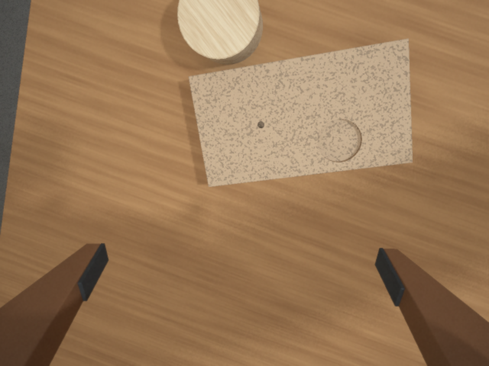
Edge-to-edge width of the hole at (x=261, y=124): 0.5cm
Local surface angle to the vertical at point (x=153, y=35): 90°
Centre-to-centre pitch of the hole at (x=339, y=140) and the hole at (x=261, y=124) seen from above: 6.2cm
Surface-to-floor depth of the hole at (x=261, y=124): 1.0cm
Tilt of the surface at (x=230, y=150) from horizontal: 0°
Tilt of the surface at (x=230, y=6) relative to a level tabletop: 0°
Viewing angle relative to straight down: 16°
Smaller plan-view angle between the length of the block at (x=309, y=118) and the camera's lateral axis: 9°
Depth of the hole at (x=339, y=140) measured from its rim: 0.5cm
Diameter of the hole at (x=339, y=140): 3.4cm
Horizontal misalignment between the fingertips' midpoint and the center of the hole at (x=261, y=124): 3.4cm
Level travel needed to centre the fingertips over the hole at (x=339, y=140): 6.1cm
